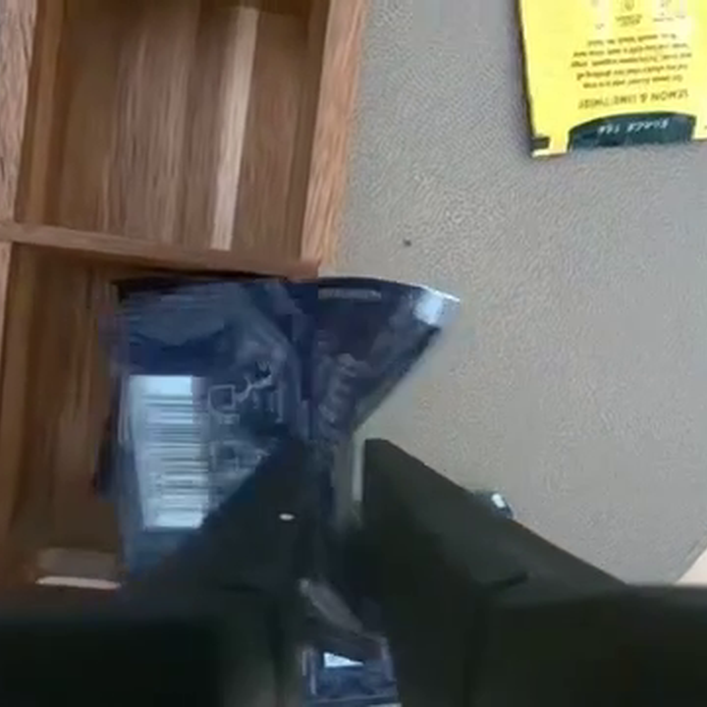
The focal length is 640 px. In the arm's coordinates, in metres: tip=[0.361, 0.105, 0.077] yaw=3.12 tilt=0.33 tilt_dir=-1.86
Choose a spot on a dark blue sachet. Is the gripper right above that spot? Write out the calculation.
Dark blue sachet: pixel (246, 401)
Where the gripper would land: (290, 405)
Offset right in the picture ≈ -0.016 m
Offset up in the picture ≈ 0.010 m
Picture right, in the arm's axes = (cos(yaw), sin(yaw)) = (cos(3.12), sin(3.12)) = (-1.000, 0.022)
Picture up, in the arm's axes = (-sin(yaw), cos(yaw)) = (-0.022, -1.000)
Move = offset right × picture right + offset up × picture up = -0.016 × (-1.000, 0.022) + 0.010 × (-0.022, -1.000) = (0.016, -0.010) m
Target = tip + move = (0.361, 0.105) + (0.016, -0.010) = (0.377, 0.095) m
Length of the move = √(0.016² + (-0.010)²) = 0.019 m
Lined up (within 0.02 m)? 0.019 < 0.02, so yes
